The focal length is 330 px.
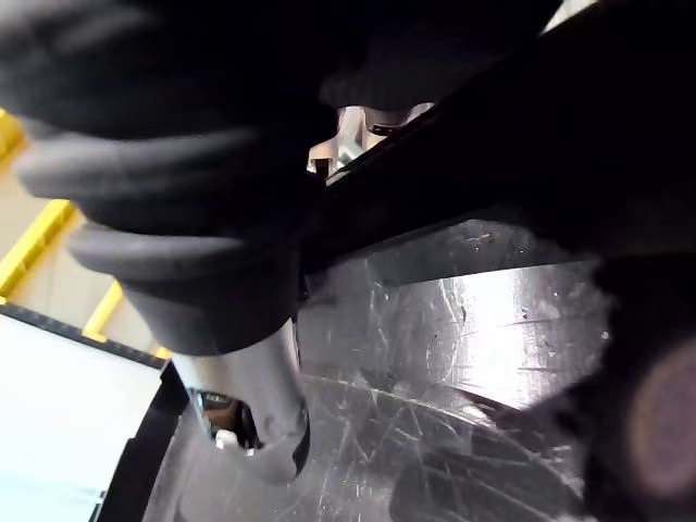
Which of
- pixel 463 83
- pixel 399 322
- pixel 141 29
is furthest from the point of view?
pixel 399 322

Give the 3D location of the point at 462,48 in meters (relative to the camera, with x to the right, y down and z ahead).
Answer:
(0.029, -0.054, 0.079)

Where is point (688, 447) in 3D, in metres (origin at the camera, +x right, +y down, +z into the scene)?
(0.058, 0.029, 0.053)

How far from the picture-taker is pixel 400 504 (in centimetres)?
9.0

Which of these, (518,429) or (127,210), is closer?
(127,210)

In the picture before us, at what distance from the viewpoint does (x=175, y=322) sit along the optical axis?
59 mm

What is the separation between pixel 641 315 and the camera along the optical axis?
66 millimetres

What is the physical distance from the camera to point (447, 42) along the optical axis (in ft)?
0.254

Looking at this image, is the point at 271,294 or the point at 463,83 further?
the point at 463,83

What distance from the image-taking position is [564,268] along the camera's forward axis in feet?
0.269

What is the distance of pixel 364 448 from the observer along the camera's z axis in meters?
0.106

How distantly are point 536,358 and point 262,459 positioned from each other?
0.232ft

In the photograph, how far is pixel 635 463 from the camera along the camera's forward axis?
0.195 feet

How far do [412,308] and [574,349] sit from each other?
4.9cm

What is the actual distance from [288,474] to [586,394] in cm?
7.2

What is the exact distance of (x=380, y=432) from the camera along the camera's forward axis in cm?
10.5

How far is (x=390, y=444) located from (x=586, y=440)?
0.052m
